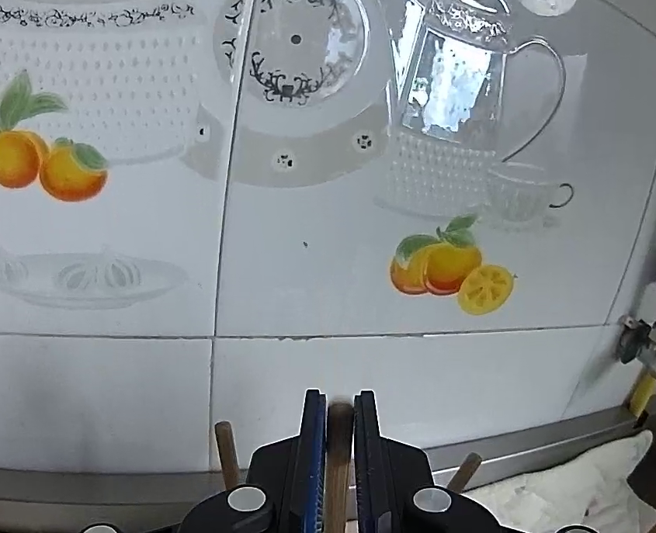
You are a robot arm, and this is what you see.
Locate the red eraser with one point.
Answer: I can't answer that: there isn't a red eraser in the photo.
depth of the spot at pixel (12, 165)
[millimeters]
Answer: Depth: 192 mm.
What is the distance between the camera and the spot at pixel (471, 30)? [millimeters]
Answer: About 235 mm from the camera.
